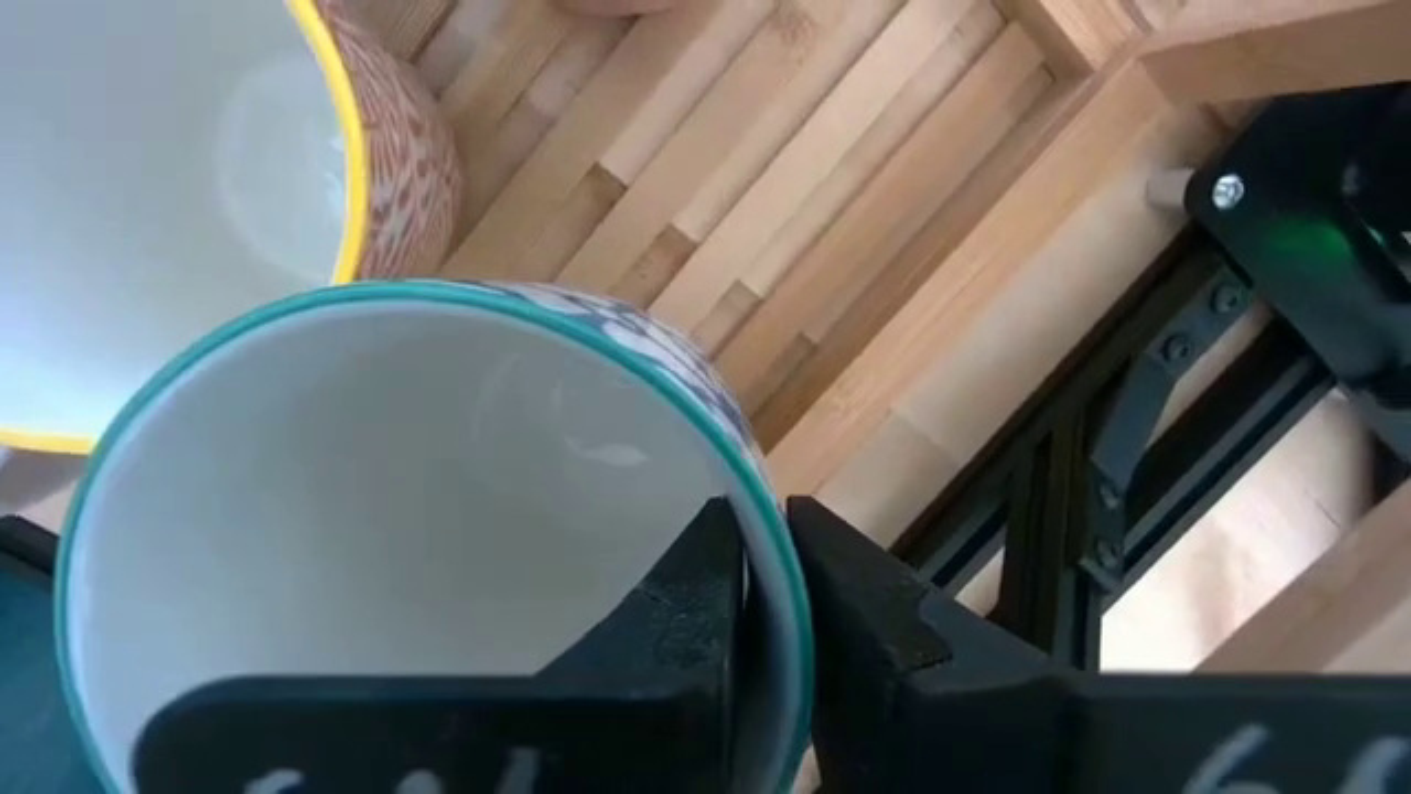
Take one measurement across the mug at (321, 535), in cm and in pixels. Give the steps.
Physical size ≈ 8.7 cm
Edge pixels: (65, 535), (788, 537)
Size in the image = sqrt((788 - 65)^2 + (537 - 535)^2) = 723 px
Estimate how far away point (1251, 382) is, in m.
0.249
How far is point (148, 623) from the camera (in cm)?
9.5
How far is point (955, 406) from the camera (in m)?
0.251
